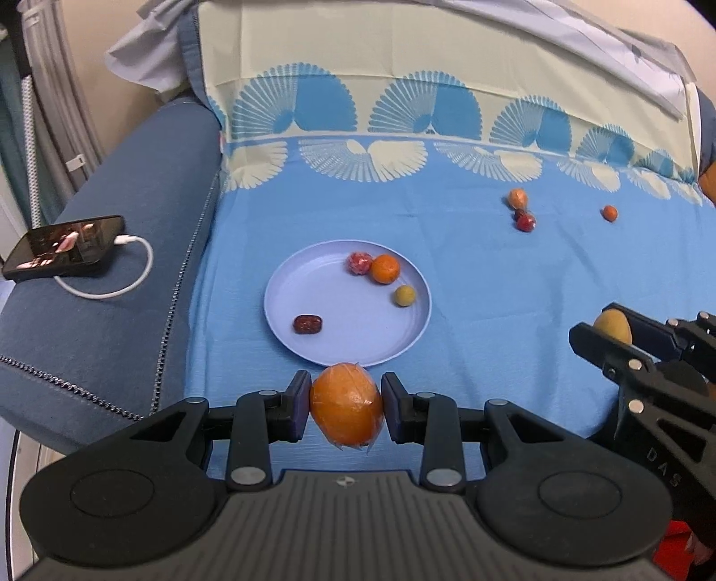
I'd like the distance from the camera to the spot at pixel (279, 302). Answer in centimetres. Just the number.
40.1

Work out which of the spot at pixel (330, 128) and the spot at pixel (577, 344) is closer to the camera.
spot at pixel (577, 344)

How far does the camera sit from the spot at pixel (148, 311) in centimetres? Just the number.
30.0

Along the camera's optical axis, how much farther is the spot at pixel (65, 279) than the spot at pixel (500, 416) in centimetres? Just the number.
14.4

What is the distance between the spot at pixel (279, 302) and the spot at pixel (330, 128), measured point to point in centimetres? Just the number.
44.4

How much distance separates the camera from the spot at pixel (513, 328) in centimetres? Just the number.
38.6

Distance of the spot at pixel (513, 328) relative to the spot at pixel (148, 311) in centimetres? Just the number.
42.6

The spot at pixel (500, 416) and the spot at pixel (65, 279): distance in centimetres? Just the number.
34.9

